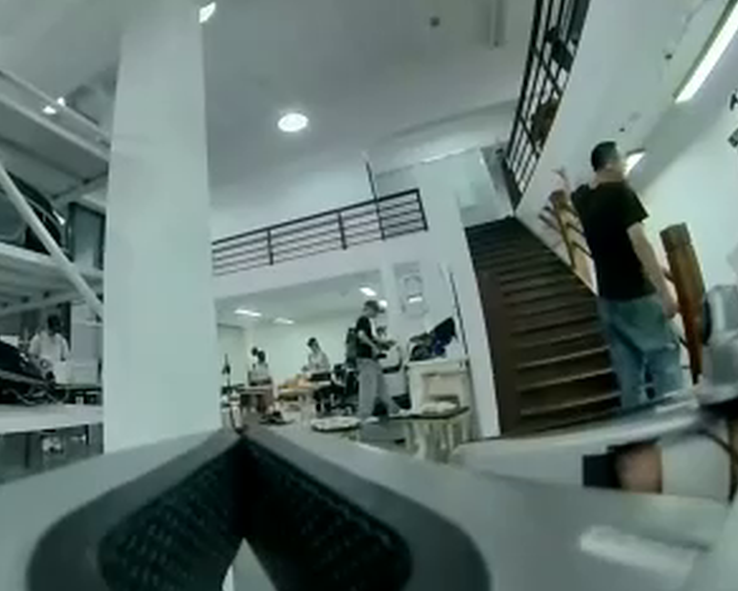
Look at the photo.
How far does pixel <198, 256> lie from the point of view of this shot?
1: 1020 mm 2: 602 mm 3: 356 mm 4: 1728 mm
Answer:
1: 1020 mm
How far does pixel <155, 82> lie from the point of view of this shot?
1: 938 mm 2: 1956 mm
Answer:
1: 938 mm
How far does pixel <16, 215> lie from the point of view of this shot?
1: 682 mm 2: 326 mm
Answer:
1: 682 mm
How far does pixel <168, 31> lie from the point of view of this shot?
1: 1897 mm 2: 547 mm 3: 293 mm 4: 1018 mm
Answer:
4: 1018 mm
How far does pixel <117, 370> lie from the point of view of this shot?
1: 1262 mm 2: 818 mm
Answer:
2: 818 mm
How far does pixel <16, 380> lie from the point of view of this shot?
1: 4515 mm 2: 2625 mm 3: 1527 mm 4: 888 mm
Answer:
4: 888 mm
